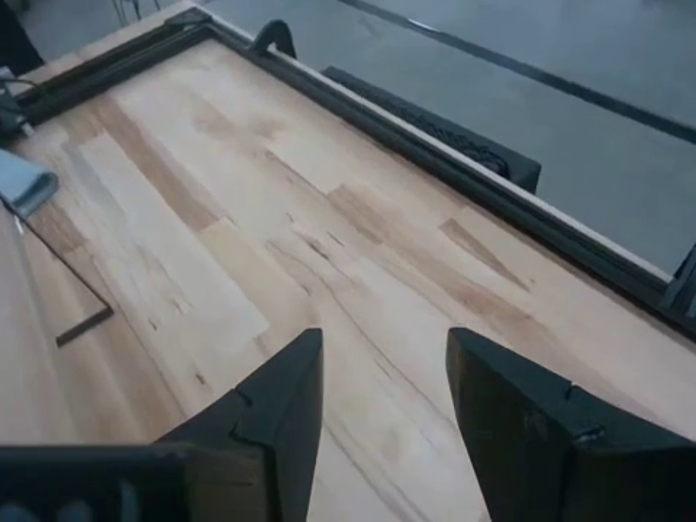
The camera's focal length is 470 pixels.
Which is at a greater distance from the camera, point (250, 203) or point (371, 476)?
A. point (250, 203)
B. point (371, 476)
A

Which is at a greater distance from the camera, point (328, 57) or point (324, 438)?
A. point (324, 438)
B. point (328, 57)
B

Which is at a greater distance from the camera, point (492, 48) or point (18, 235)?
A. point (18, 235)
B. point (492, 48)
B

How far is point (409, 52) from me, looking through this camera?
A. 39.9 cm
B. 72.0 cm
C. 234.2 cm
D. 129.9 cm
C

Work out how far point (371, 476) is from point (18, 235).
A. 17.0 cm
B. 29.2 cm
B

